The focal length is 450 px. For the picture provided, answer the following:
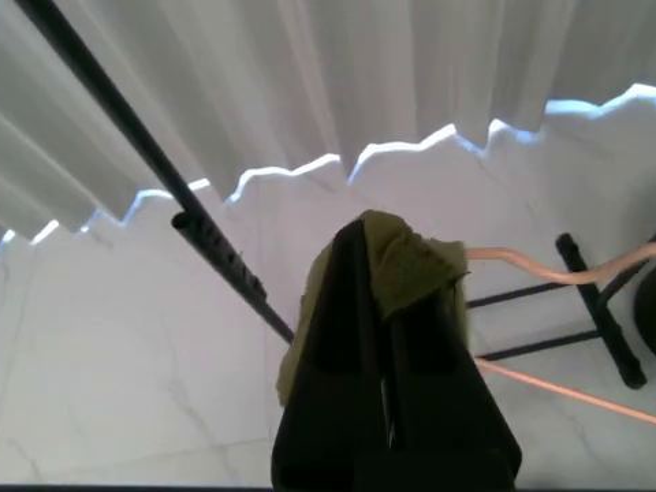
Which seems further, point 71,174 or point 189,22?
point 71,174

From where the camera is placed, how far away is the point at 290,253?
1.346 metres

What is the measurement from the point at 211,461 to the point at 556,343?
35.64 inches

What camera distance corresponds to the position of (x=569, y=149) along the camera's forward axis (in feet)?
4.427

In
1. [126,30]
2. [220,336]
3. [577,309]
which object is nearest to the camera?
[126,30]

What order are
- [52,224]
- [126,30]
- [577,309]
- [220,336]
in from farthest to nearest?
1. [52,224]
2. [220,336]
3. [577,309]
4. [126,30]

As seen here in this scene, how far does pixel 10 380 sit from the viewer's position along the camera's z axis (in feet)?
4.288

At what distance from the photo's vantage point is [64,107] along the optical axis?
1.174 m

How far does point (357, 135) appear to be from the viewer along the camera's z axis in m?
1.380

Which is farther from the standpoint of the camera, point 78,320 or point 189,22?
point 78,320

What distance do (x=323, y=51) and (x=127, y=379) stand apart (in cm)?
103.1

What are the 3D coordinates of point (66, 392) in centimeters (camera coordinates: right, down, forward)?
(-74.7, 42.0, 125.7)

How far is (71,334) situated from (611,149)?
1732mm

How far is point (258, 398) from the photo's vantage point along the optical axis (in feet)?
3.788

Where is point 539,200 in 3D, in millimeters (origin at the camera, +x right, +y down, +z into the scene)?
(617, -134, 1283)

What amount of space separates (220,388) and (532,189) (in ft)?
3.463

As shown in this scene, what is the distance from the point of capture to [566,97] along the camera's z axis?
135.9 cm

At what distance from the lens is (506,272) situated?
119.1cm

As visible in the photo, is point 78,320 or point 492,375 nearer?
point 492,375

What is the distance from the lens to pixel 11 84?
108.0cm

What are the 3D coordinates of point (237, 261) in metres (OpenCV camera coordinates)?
(-0.131, 0.023, 0.646)

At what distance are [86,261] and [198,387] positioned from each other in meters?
0.619

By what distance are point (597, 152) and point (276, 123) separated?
97.1 centimetres
